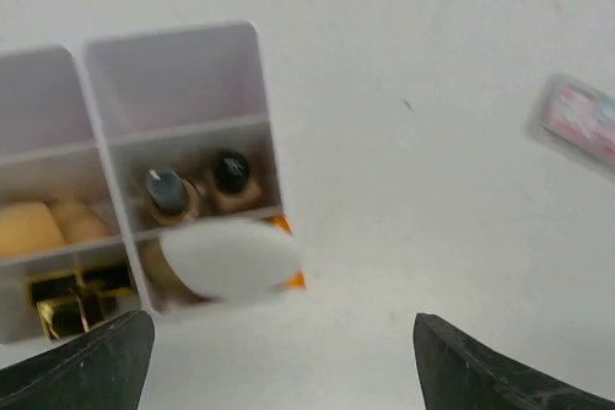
> Measured horizontally, which is nearer the right border of the photo: the beige egg-shaped sponge at (25, 228) or the smooth egg-shaped sponge at (224, 258)?
Options: the beige egg-shaped sponge | the smooth egg-shaped sponge
the smooth egg-shaped sponge
> Reading the scene right to left like a line of text, which comes first, the smooth egg-shaped sponge at (224, 258) or the beige egg-shaped sponge at (25, 228)?
Options: the beige egg-shaped sponge | the smooth egg-shaped sponge
the smooth egg-shaped sponge
